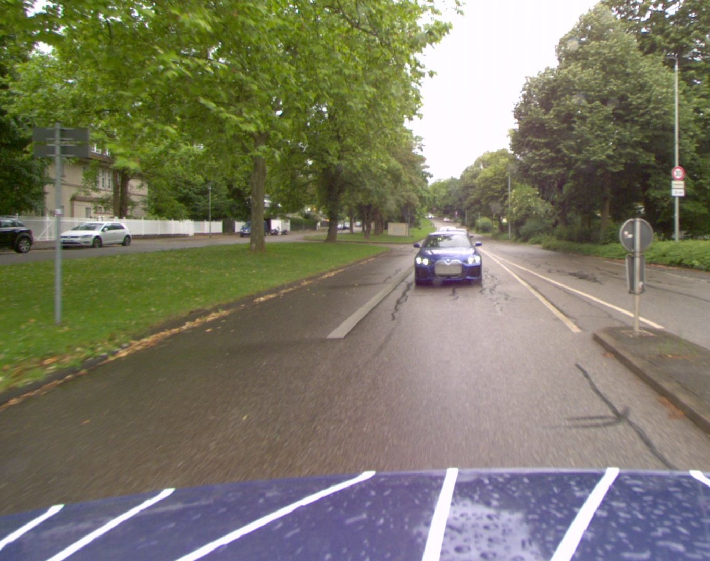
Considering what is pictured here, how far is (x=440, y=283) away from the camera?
1214 centimetres

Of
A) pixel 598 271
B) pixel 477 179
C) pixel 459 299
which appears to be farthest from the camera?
pixel 477 179

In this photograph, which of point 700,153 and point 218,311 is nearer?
point 218,311

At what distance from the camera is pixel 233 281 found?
14639mm

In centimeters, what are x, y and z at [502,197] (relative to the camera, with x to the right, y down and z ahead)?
(1851, -1020, 5575)

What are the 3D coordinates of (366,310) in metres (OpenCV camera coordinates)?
(0.36, 0.59, 10.10)

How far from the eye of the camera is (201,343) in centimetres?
820

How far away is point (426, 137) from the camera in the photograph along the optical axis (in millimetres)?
57321

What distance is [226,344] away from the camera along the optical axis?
7.94 meters

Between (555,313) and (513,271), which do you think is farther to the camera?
(513,271)

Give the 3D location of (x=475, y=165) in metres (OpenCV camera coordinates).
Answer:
(17.25, -16.23, 63.83)

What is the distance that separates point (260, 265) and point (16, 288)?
7.93 meters

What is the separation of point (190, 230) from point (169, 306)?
1721 inches

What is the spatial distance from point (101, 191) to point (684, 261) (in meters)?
42.8

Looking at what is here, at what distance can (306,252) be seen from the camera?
81.8 ft

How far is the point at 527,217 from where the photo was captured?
44.0 metres

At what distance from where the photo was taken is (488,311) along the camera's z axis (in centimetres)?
916

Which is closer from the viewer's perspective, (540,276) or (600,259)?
(540,276)

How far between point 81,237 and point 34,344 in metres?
22.8

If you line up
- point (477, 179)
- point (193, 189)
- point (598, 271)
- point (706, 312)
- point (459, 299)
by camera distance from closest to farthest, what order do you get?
point (706, 312) → point (459, 299) → point (598, 271) → point (193, 189) → point (477, 179)

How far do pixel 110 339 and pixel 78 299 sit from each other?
12.1 ft

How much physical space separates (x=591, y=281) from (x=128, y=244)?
1056 inches

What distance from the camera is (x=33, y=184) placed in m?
32.7
